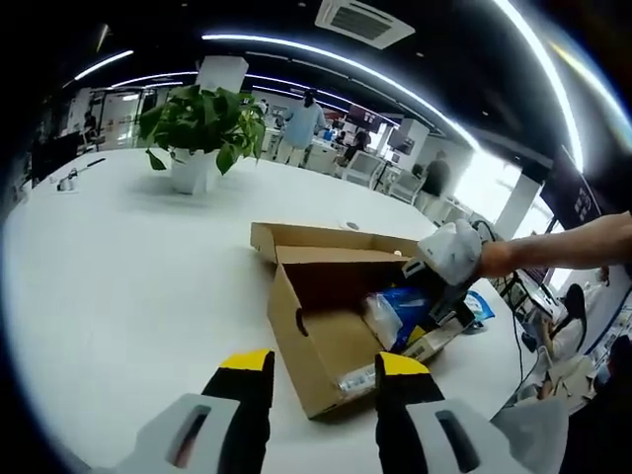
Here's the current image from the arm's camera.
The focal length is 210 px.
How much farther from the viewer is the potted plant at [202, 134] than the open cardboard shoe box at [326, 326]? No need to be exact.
5 centimetres.
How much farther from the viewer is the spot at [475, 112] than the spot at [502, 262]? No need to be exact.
228 centimetres.
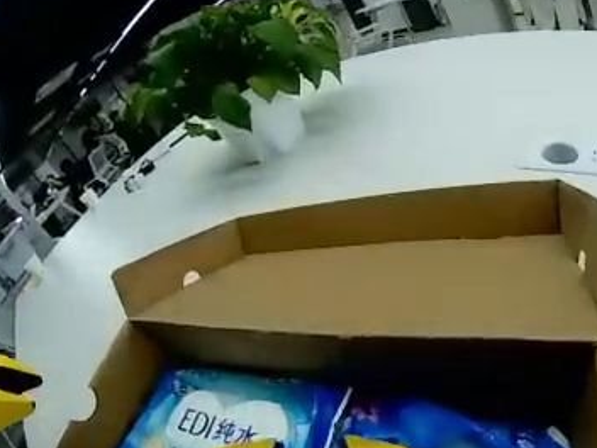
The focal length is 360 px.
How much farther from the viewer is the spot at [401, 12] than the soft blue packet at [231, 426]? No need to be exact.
357 centimetres.
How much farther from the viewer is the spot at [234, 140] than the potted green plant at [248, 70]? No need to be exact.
11 centimetres.
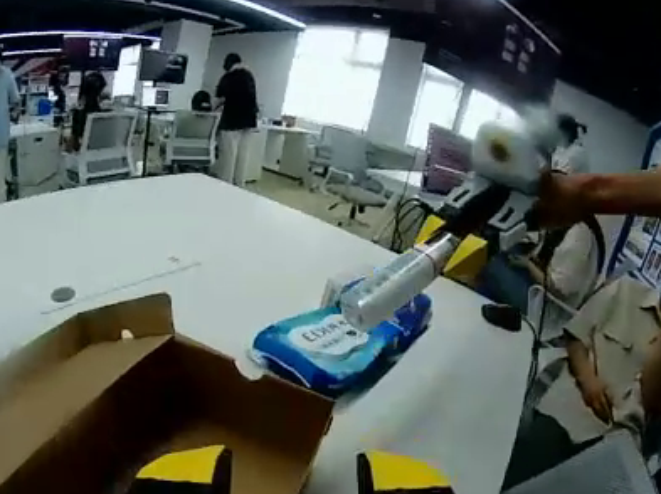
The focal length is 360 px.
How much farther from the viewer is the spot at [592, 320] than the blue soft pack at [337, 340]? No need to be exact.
45 centimetres.
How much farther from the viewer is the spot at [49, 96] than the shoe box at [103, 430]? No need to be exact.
336 centimetres.
